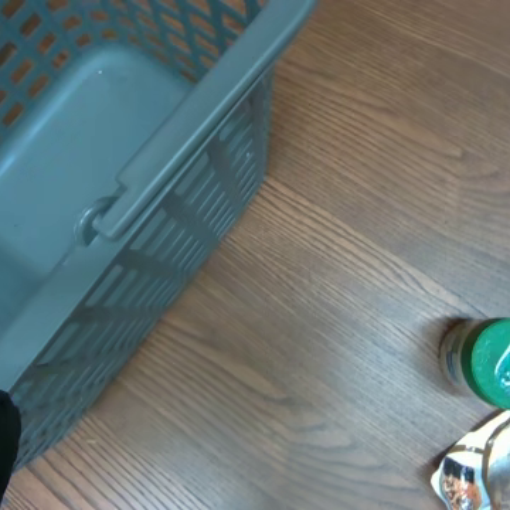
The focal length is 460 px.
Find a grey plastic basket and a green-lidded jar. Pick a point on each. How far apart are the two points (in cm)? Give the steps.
Grey plastic basket: at (38, 136), depth ≈ 44.4 cm
Green-lidded jar: at (500, 353), depth ≈ 32.3 cm
Difference in the image plane ≈ 42.8 cm
Depth difference = 44.4 − 32.3 = 12.1 cm
Total distance = √(difference in the image plane² + depth difference²) = √(42.8² + 12.1²) = 44.5 cm
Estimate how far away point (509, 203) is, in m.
0.427
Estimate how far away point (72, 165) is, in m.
0.438
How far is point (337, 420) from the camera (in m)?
0.409
